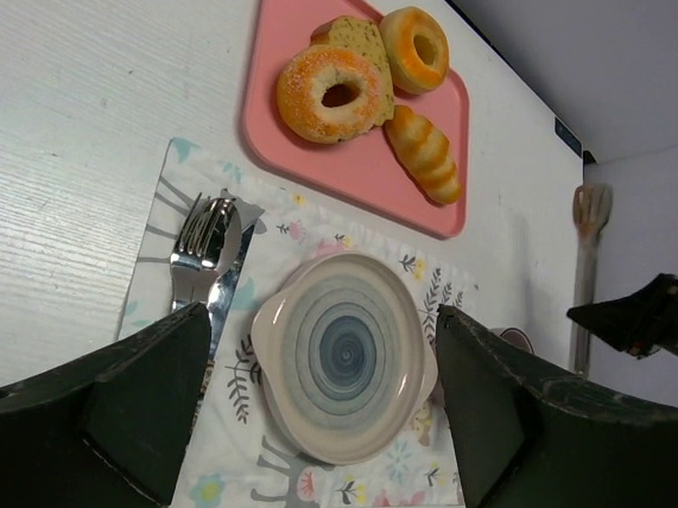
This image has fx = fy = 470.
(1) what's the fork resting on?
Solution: a patterned cloth placemat
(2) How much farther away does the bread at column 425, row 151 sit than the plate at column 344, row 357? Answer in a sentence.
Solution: Depth difference is 78 mm.
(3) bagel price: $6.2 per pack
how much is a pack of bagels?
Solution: $6.2 per pack
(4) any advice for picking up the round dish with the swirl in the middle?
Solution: grip it gently by one of its side handles and keep it level.
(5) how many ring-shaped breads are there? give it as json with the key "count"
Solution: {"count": 2}
